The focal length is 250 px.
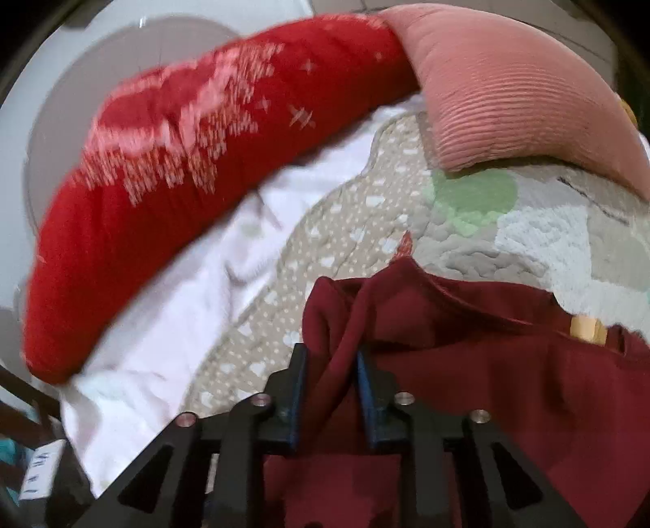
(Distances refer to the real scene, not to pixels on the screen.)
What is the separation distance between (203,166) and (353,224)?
0.160m

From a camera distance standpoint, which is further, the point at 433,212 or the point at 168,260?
the point at 168,260

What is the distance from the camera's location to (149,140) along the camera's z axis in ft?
0.583

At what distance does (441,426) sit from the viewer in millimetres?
67

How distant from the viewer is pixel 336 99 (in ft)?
0.813

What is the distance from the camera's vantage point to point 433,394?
0.113 m

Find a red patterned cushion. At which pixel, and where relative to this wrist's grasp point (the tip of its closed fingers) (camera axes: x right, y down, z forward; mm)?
[183, 142], offset (-146, -182, 63)

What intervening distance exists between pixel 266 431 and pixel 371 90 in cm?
38.6

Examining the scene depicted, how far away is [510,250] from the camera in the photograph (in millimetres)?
155

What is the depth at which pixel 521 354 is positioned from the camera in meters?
0.110

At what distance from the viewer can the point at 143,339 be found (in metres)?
0.226

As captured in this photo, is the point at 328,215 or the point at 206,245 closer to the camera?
the point at 328,215

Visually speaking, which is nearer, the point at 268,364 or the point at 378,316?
the point at 378,316

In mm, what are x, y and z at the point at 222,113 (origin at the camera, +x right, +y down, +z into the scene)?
(-110, -183, 201)

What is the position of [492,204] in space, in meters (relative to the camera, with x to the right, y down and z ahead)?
(0.140, -0.070, 0.170)

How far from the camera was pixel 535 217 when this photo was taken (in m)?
0.152

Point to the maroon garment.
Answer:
(488, 366)

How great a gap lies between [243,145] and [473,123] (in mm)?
218

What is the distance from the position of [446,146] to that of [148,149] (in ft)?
0.919

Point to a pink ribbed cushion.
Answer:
(508, 94)
